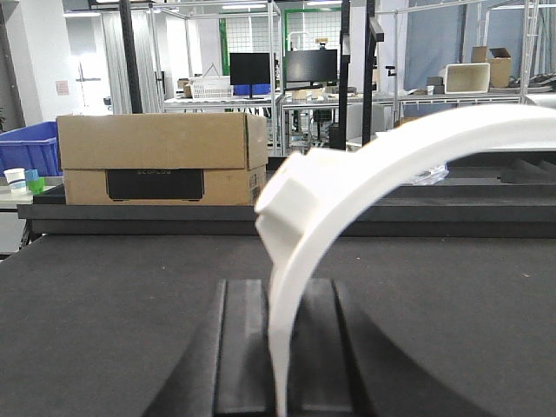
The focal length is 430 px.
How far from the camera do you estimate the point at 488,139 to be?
8.0cm

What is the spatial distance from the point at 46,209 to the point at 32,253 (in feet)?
0.371

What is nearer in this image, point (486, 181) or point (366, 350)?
point (366, 350)

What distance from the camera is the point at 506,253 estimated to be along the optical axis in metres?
0.879

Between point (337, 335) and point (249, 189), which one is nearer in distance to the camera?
point (337, 335)

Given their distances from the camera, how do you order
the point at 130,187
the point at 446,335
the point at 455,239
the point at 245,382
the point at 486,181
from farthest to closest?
the point at 486,181
the point at 130,187
the point at 455,239
the point at 446,335
the point at 245,382

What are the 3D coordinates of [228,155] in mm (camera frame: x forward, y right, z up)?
(989, -113, 89)

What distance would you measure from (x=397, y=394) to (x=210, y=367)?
0.107 feet

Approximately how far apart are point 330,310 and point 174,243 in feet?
3.070

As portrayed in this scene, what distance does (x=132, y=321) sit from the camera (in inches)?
27.64

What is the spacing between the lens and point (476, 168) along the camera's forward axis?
1.581 metres

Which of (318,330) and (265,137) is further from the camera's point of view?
(265,137)

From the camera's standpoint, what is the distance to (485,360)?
581mm

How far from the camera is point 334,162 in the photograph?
89 mm

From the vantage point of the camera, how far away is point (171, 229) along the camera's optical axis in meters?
1.036

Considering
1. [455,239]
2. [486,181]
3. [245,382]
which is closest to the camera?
[245,382]

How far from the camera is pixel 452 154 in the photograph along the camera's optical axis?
7.9 centimetres

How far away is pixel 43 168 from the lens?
1.648 m

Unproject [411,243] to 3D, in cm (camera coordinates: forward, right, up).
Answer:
(93.4, 28.5, -10.4)

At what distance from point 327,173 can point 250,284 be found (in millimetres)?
36

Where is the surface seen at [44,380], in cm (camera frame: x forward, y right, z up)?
(58.1, -30.7, -24.4)

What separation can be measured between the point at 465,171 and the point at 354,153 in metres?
1.589
